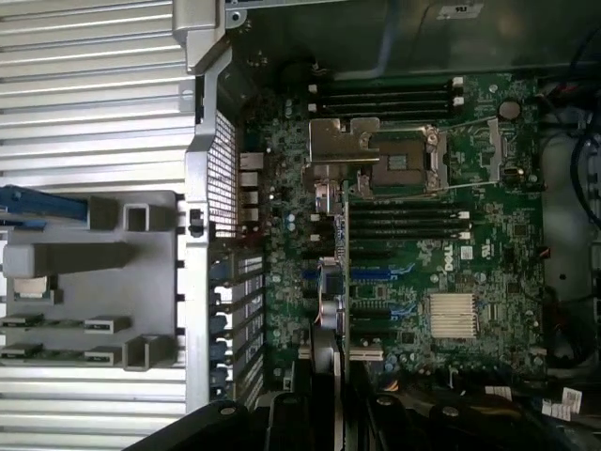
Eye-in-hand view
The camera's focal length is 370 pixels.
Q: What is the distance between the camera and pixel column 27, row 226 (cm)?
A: About 43.0cm
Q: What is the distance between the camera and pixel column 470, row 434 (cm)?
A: About 8.9cm
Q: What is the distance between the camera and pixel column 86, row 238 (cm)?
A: About 43.6cm
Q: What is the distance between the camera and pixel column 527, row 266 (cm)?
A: About 37.1cm
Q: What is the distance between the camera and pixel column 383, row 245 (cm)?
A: About 38.7cm
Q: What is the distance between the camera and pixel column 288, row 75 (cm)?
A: About 38.0cm
